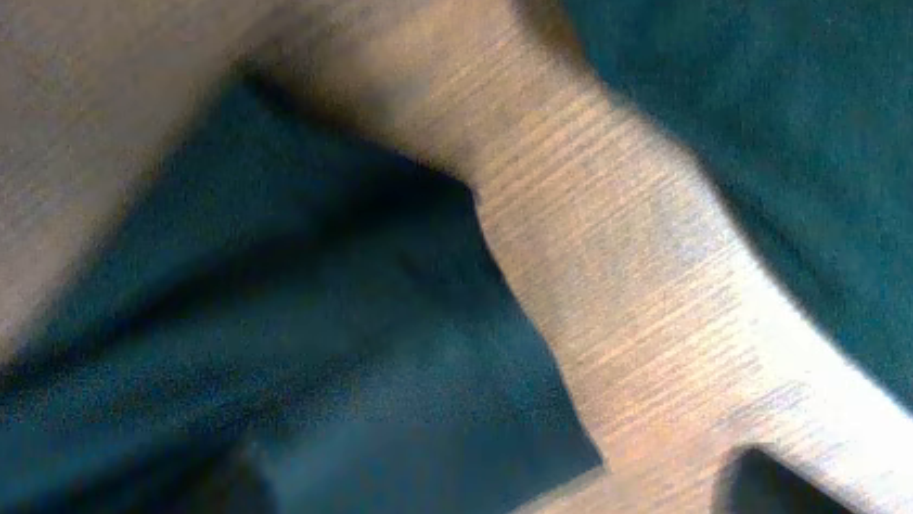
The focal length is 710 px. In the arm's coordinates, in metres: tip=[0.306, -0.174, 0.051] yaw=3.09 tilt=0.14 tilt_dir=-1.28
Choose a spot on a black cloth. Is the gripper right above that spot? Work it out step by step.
Black cloth: at (881, 7)
Going straight down, the gripper lands at: (506, 302)
Gap right in the picture ≈ 0.063 m
Gap up in the picture ≈ 0.060 m
Picture right, in the arm's axes = (cos(yaw), sin(yaw)) = (cos(3.09), sin(3.09)) = (-0.999, 0.052)
Picture up, in the arm's axes = (-sin(yaw), cos(yaw)) = (-0.052, -0.999)
Move = gap right · picture right + gap up · picture up = 0.063 · (-0.999, 0.052) + 0.060 · (-0.052, -0.999) = (-0.066, -0.057) m
Goal = tip + move = (0.306, -0.174) + (-0.066, -0.057) = (0.240, -0.231) m
Length of the move = √((-0.066)² + (-0.057)²) = 0.087 m
Lined up (within 0.02 m)? 0.087 ≥ 0.02, so no
